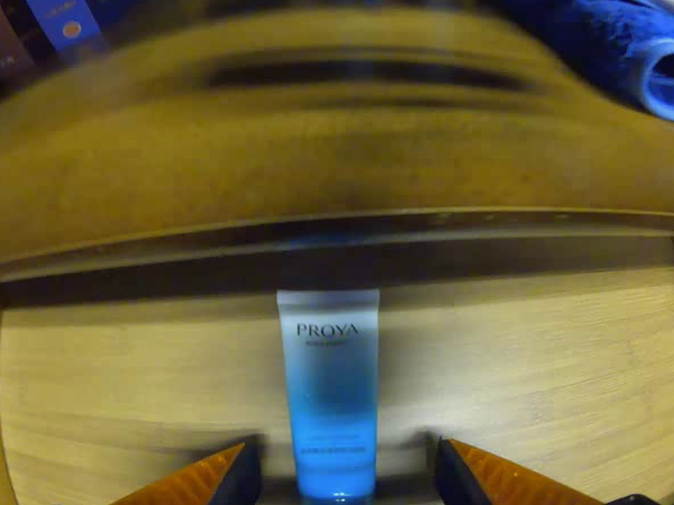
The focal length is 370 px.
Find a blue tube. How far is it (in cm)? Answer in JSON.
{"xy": [331, 410], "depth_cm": 13.1}
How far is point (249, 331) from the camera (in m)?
0.175
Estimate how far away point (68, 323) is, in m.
0.178
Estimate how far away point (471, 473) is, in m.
0.109
